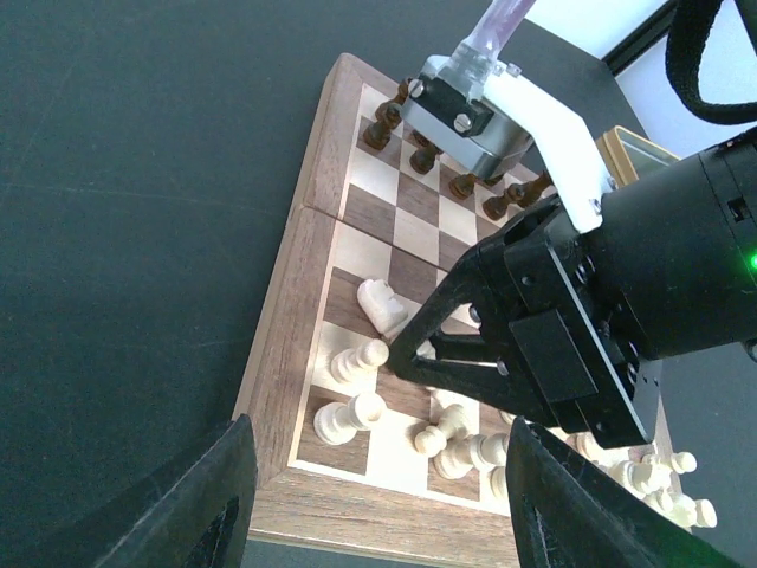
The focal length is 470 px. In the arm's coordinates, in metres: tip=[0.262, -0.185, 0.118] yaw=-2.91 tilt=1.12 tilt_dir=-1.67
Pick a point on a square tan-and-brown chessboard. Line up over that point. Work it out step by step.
Square tan-and-brown chessboard: pixel (369, 218)
Spot straight below the gripper: (221, 507)
Gap right in the image ~ 0.044 m
Gap up in the image ~ 0.142 m
Image right, in the arm's axes = (cos(yaw), sin(yaw)) = (cos(-2.91), sin(-2.91)) = (-0.973, -0.230)
Image up, in the arm's axes = (-sin(yaw), cos(yaw)) = (0.230, -0.973)
Move = gap right * image right + gap up * image up = 0.044 * (-0.973, -0.230) + 0.142 * (0.230, -0.973) = (-0.010, -0.148) m
Target = tip + move = (0.262, -0.185) + (-0.010, -0.148) = (0.252, -0.333) m
Distance to move = sqrt((-0.010)**2 + (-0.148)**2) = 0.148 m
Lined up before moving (within 0.02 m)? 0.148 >= 0.02, so no
